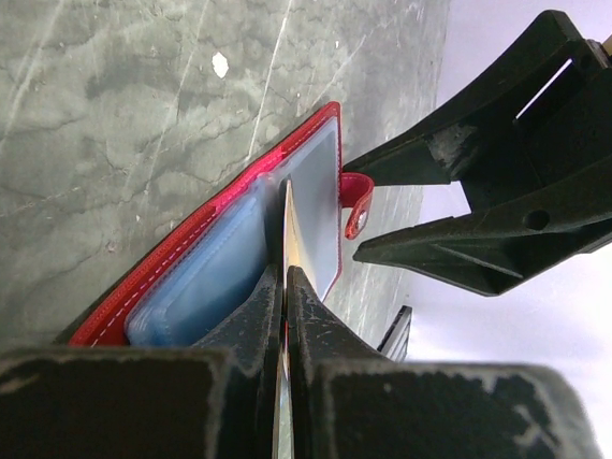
* **more remote of the spot at x=194, y=32 and the spot at x=585, y=385:** the spot at x=585, y=385
* **more remote of the spot at x=239, y=89 and the spot at x=130, y=305:** the spot at x=239, y=89
* **more remote of the spot at x=292, y=246 and the spot at x=101, y=264:** the spot at x=292, y=246
* **the spot at x=88, y=243 observed depth:** 8.9 centimetres
* **distance from the spot at x=292, y=246 to the spot at x=88, y=243:** 8.6 centimetres
* **dist the spot at x=585, y=385 to the spot at x=101, y=264:** 66.8 centimetres
* **direct distance the spot at x=130, y=305–the spot at x=194, y=32:** 7.2 centimetres
